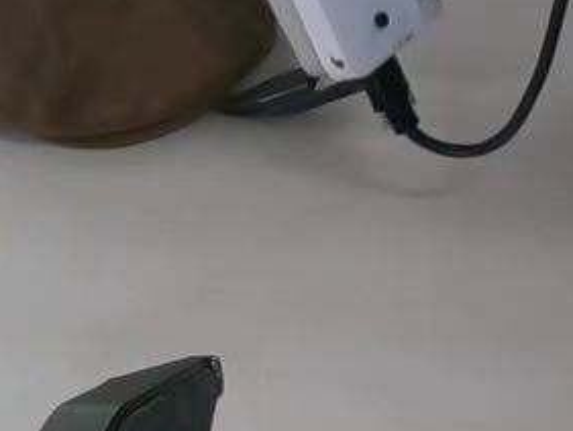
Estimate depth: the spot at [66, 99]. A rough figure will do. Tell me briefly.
Looks like 14 inches.

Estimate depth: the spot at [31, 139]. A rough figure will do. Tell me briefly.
Looks like 15 inches.

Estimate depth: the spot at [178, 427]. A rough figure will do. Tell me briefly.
Looks like 4 inches.

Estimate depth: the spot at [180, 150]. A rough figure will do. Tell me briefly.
Looks like 14 inches.

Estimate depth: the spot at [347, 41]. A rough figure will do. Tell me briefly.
Looks like 12 inches.

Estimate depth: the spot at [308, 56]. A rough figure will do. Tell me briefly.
Looks like 12 inches.

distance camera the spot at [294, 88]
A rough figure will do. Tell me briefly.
14 inches from the camera.

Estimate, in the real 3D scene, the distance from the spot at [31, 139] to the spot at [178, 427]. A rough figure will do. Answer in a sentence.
It's about 12 inches.

